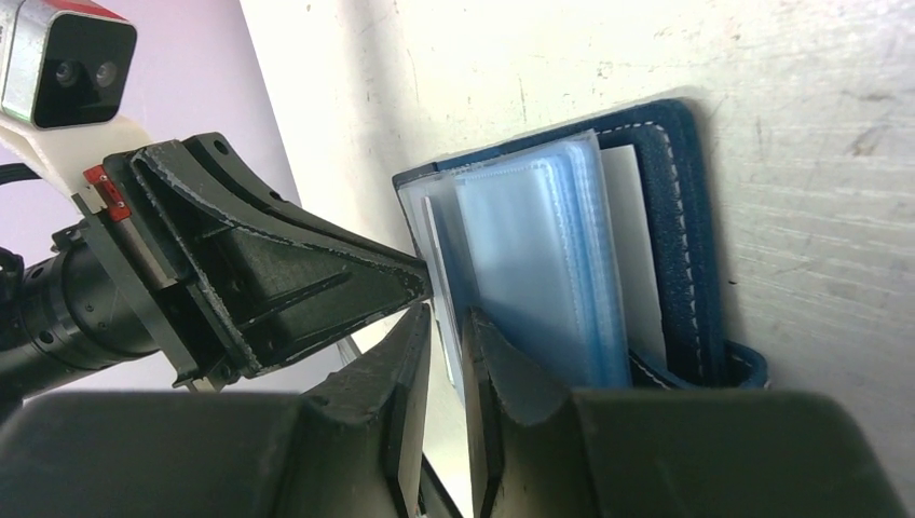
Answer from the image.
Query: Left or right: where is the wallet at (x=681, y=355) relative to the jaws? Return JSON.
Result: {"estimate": "right"}
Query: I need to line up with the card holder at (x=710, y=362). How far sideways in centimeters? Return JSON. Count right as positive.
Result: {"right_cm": 4.8}
